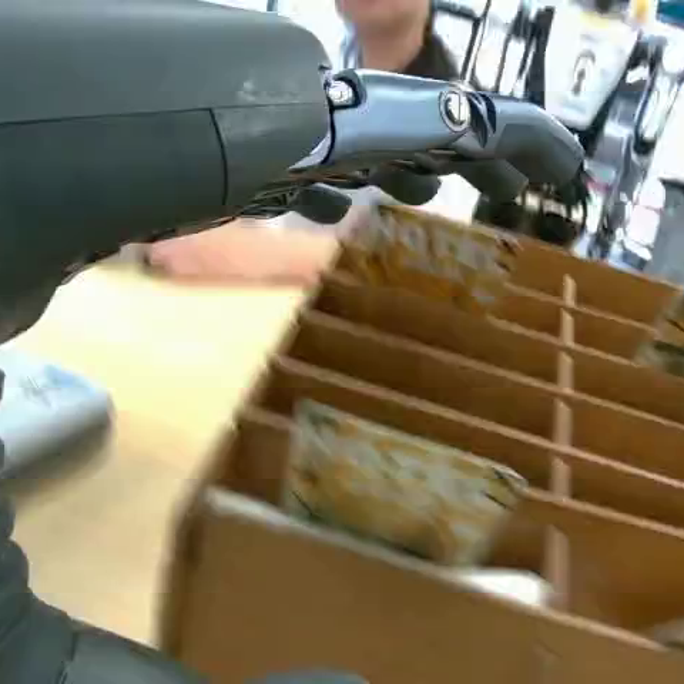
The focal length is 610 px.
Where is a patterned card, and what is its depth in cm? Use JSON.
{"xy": [395, 483], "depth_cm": 15.0}
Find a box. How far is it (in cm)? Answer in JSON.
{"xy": [381, 613], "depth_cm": 15.6}
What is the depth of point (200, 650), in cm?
16.7
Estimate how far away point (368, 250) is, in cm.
22.6
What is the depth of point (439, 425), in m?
0.189
